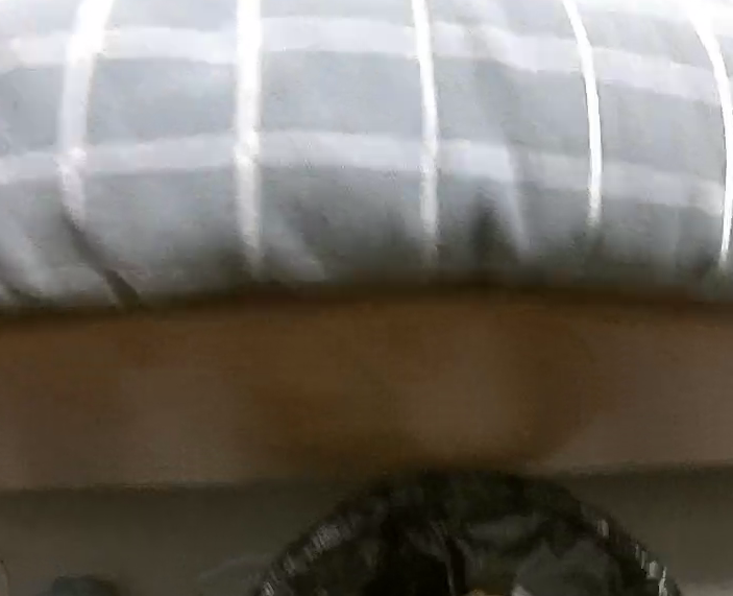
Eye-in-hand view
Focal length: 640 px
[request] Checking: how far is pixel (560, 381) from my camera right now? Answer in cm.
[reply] Close to 28.1 centimetres.
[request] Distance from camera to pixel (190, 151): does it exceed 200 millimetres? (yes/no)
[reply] No
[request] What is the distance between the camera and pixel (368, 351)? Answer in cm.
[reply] 25.4 centimetres, roughly.
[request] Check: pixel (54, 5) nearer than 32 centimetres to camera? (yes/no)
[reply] Yes
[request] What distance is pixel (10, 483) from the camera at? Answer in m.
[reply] Roughly 0.344 metres.
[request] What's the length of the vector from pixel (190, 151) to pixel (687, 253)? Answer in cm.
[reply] They're about 14.9 centimetres apart.
